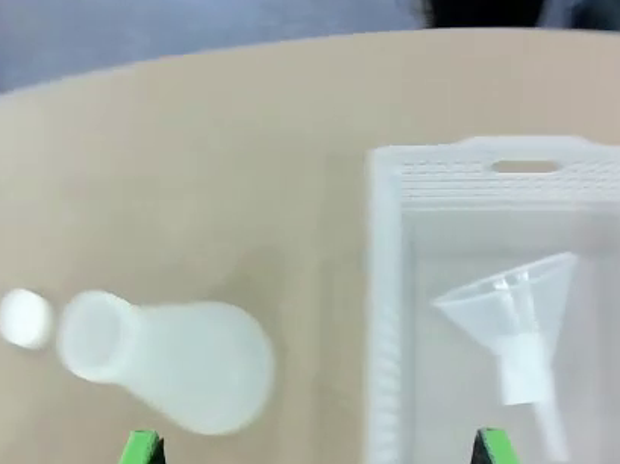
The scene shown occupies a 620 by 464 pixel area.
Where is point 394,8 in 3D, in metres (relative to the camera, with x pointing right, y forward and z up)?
(0.241, 1.478, 0.644)

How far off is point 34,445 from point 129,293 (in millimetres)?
183

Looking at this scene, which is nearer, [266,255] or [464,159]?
[464,159]

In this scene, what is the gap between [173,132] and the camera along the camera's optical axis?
511mm

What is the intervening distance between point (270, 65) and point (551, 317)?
1.093 feet

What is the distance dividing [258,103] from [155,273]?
180 mm

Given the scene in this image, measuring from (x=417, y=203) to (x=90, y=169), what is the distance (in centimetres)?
32.7

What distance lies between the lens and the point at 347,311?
0.415 meters

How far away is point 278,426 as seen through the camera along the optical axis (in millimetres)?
402

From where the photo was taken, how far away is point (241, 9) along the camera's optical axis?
1635 millimetres

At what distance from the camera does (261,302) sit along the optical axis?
436 millimetres

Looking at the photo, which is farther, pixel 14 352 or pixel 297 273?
pixel 14 352

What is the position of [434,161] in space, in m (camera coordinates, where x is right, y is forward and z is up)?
(0.087, 0.379, 0.050)

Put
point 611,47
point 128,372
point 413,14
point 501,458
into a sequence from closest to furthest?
point 501,458 → point 128,372 → point 611,47 → point 413,14

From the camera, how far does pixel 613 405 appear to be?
33.9cm

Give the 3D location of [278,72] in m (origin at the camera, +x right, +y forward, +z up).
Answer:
(-0.030, 0.502, 0.151)

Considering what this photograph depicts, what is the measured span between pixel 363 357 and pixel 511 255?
136mm

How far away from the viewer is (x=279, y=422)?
0.402 m

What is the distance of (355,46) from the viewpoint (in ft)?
1.609

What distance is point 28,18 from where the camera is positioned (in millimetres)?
1969

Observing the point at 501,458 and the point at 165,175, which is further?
the point at 165,175

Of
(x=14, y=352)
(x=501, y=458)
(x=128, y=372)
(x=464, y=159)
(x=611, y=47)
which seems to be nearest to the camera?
(x=501, y=458)

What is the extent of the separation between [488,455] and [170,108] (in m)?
0.477
